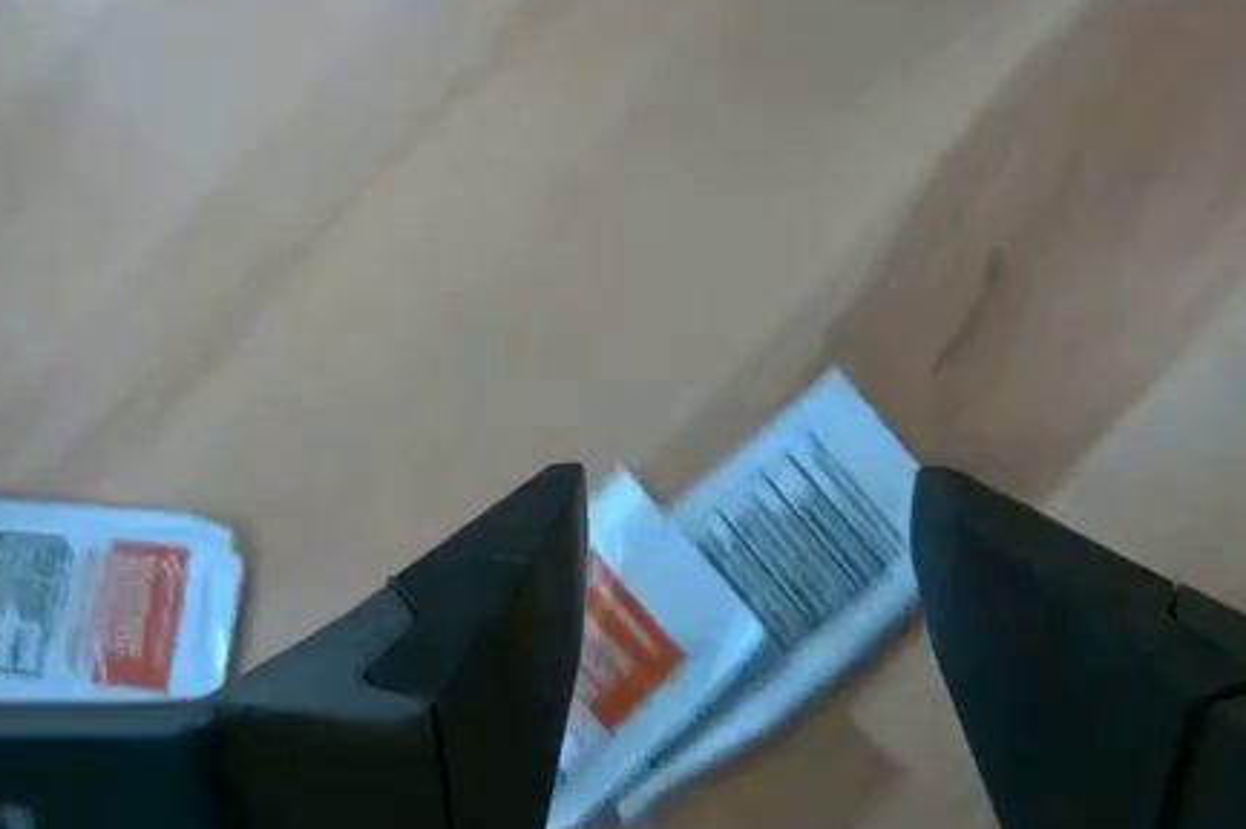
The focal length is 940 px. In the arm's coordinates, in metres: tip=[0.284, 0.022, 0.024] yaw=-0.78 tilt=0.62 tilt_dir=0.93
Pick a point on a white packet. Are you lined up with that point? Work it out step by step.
White packet: at (53, 603)
Going straight down, the gripper lands at: (766, 534)
Error right in the picture ≈ -0.116 m
Error up in the picture ≈ -0.009 m
Picture right, in the arm's axes = (cos(yaw), sin(yaw)) = (cos(-0.78), sin(-0.78)) = (0.711, -0.703)
Picture up, in the arm's axes = (-sin(yaw), cos(yaw)) = (0.703, 0.711)
Move = error right × picture right + error up × picture up = -0.116 × (0.711, -0.703) + (-0.009) × (0.703, 0.711) = (-0.089, 0.075) m
Target = tip + move = (0.284, 0.022) + (-0.089, 0.075) = (0.195, 0.097) m
Length of the move = √((-0.089)² + 0.075²) = 0.116 m
Lined up (within 0.02 m)? 0.116 ≥ 0.02, so no
